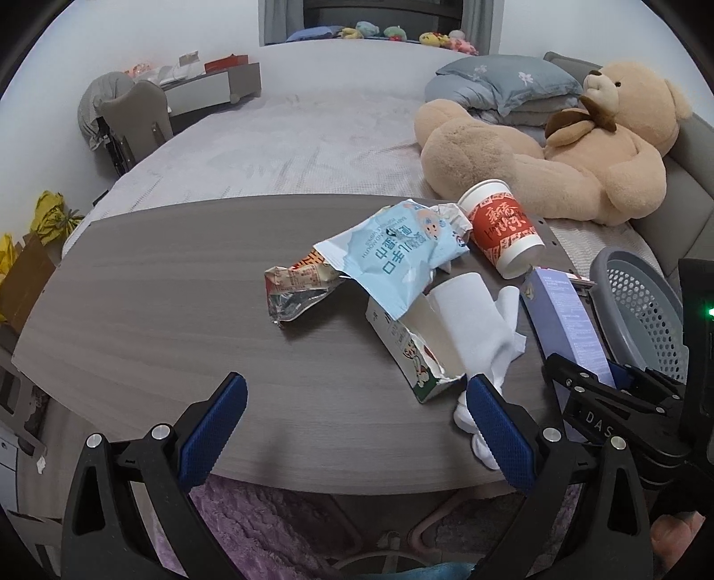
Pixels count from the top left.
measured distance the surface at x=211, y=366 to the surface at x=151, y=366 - 60 mm
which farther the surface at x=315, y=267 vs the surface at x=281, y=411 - The surface at x=315, y=267
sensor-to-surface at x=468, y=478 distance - 134 mm
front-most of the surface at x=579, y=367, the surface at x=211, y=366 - The surface at x=579, y=367
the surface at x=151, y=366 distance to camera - 171 mm
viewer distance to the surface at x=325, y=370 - 181 mm
